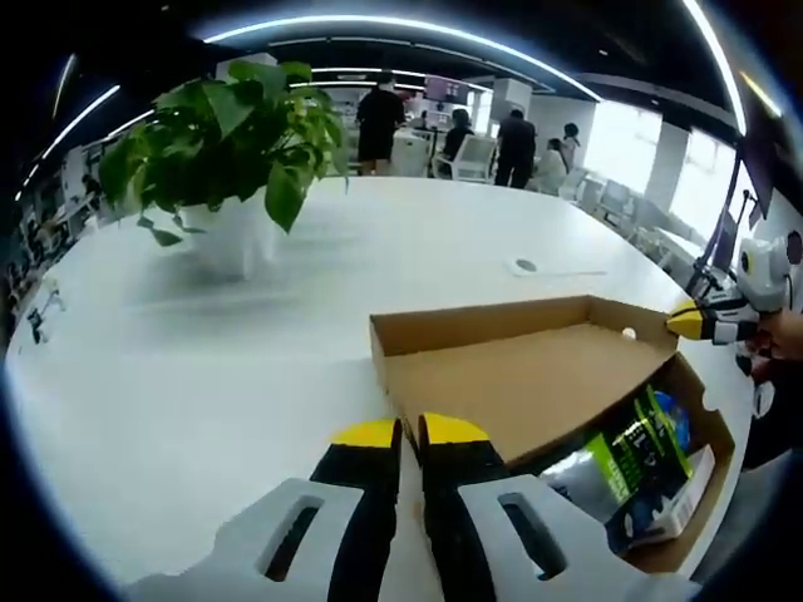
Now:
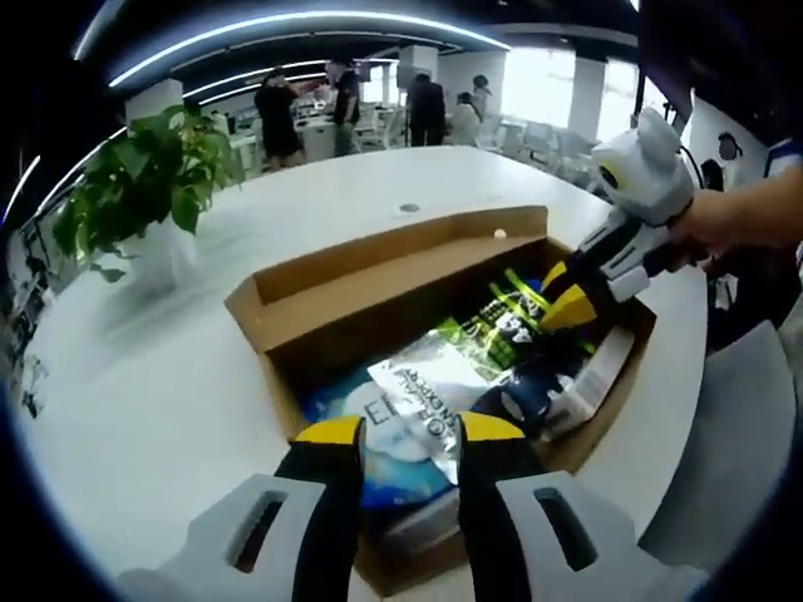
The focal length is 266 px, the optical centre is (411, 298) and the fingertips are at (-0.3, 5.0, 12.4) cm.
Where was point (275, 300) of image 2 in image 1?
[402, 353]
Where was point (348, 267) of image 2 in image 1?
[482, 335]
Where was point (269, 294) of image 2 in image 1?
[393, 342]
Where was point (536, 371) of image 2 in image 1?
[650, 494]
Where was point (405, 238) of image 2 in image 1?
[540, 314]
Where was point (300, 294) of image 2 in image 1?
[430, 353]
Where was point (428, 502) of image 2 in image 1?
out of view
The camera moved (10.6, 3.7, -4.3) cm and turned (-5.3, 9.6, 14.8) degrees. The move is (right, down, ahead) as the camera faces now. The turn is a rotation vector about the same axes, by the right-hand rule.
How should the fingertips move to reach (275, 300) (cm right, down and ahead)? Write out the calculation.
Match in image 1: (402, 353)
Lens distortion: too large to triangulate
Depth by eye: about 27.7 cm
Right of the camera: about -15.7 cm
Down from the camera: about 0.2 cm
Offset = (right, down, depth) - fingertips = (-15.7, 0.2, 27.7) - (-0.3, 5.0, 12.4) = (-15.4, -4.8, 15.3) cm
Would closing now pinch that exact spot? no
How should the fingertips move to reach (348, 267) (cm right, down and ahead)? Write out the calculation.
Match in image 1: (482, 335)
Lens distortion: small
Without the rotation = (482, 335) rotated by (5.3, -9.6, -14.8) degrees = (440, 297)
Disparity in x = 440 - 348 = 92 px
Pixels from centre = 440 - 411 = 29 px
Depth = (focal length * move right - pixels from centre * move ahead) / disparity = (266 * 10.6 - 29 * (-4.3)) / 92 = (2819.6 - (-124.7)) / 92 = 2944.3 / 92 = 32.0 cm
Right of the camera: about -7.8 cm
Down from the camera: about -3.8 cm
Offset = (right, down, depth) - fingertips = (-7.8, -3.8, 32.0) - (-0.3, 5.0, 12.4) = (-7.5, -8.8, 19.6) cm
Would closing now pinch that exact spot? no
